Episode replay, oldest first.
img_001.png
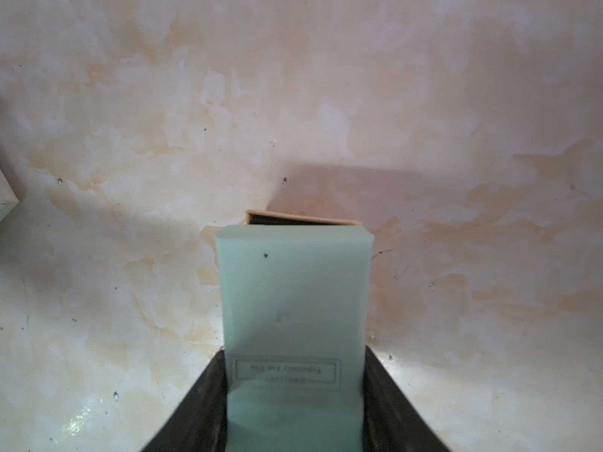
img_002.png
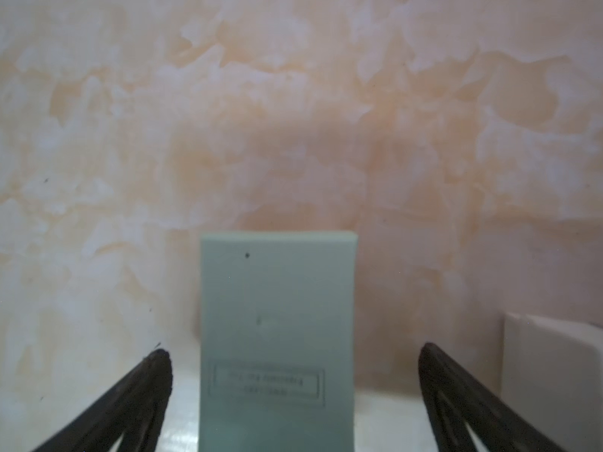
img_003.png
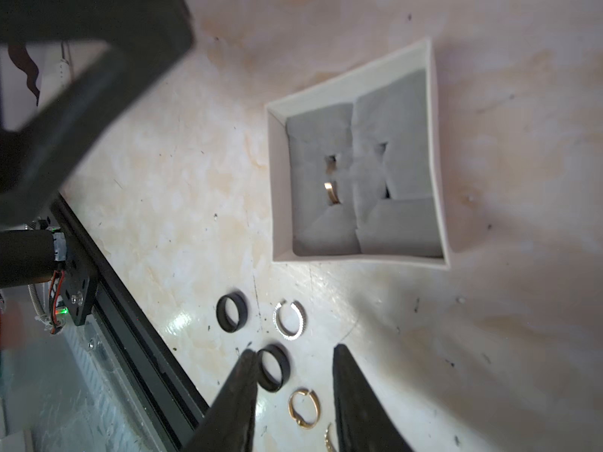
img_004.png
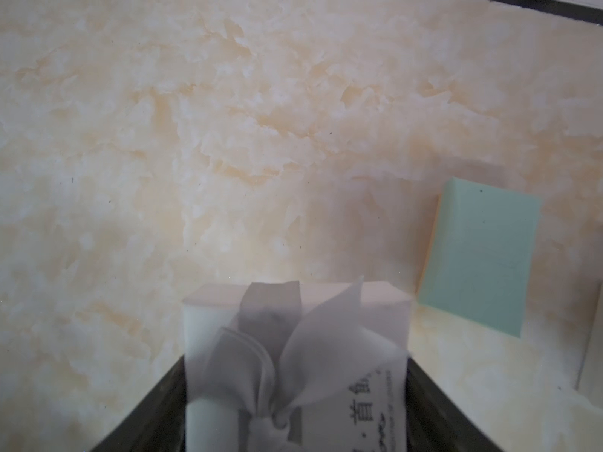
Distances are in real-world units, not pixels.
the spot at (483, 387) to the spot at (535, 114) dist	19 centimeters.
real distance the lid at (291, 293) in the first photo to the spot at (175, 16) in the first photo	15 centimeters.
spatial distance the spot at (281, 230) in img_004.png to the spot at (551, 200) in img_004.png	20 centimeters.
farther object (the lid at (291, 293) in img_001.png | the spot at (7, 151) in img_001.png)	The spot at (7, 151) in img_001.png.
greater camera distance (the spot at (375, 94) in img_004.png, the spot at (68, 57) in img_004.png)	The spot at (68, 57) in img_004.png.
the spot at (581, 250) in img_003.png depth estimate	9 centimeters.
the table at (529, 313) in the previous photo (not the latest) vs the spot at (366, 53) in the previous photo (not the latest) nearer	The table at (529, 313) in the previous photo (not the latest).
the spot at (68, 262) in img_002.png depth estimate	11 centimeters.
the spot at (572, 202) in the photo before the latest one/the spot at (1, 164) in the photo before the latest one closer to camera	The spot at (1, 164) in the photo before the latest one.
